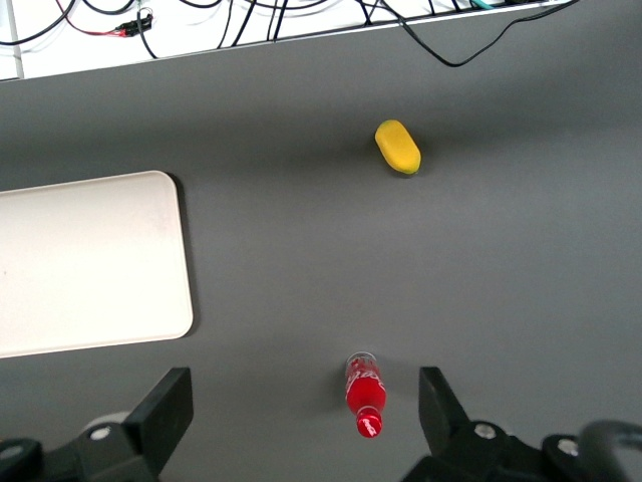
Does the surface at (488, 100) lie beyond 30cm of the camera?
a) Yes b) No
a
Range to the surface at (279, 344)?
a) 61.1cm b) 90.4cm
a
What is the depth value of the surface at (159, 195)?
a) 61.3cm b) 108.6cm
a
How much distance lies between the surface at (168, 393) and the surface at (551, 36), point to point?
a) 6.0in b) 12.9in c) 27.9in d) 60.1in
c
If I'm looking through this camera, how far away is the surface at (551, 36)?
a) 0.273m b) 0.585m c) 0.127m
b
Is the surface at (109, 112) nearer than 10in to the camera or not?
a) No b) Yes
a
